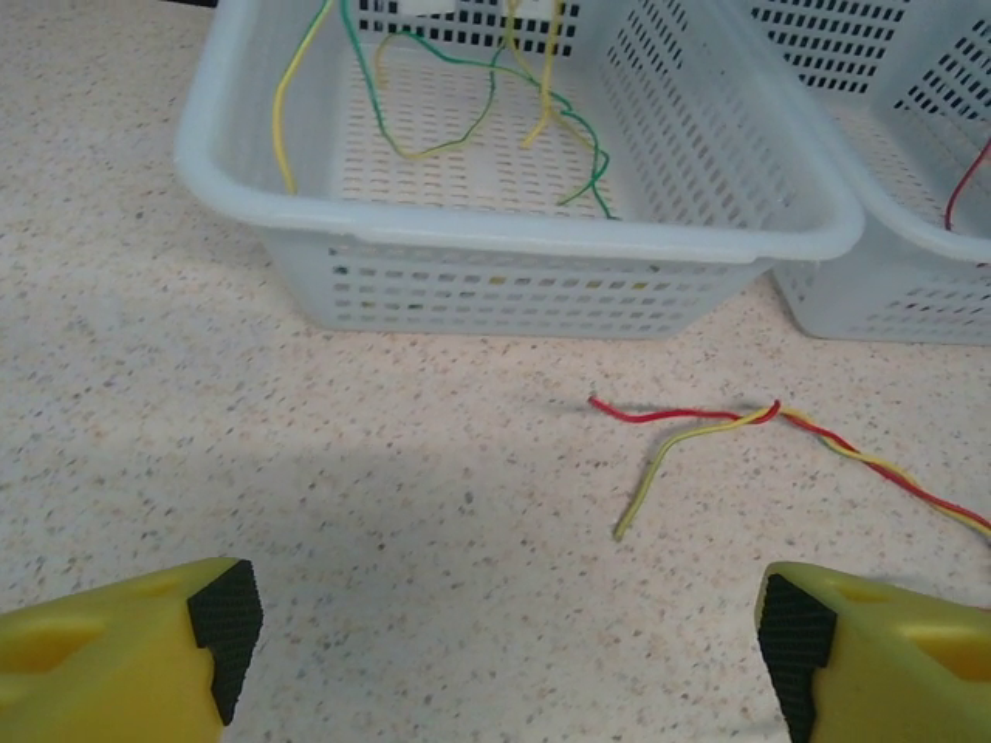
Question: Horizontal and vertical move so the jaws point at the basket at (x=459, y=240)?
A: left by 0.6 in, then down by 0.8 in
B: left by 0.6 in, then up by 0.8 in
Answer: B

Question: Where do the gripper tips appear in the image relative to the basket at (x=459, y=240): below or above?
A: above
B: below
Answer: B

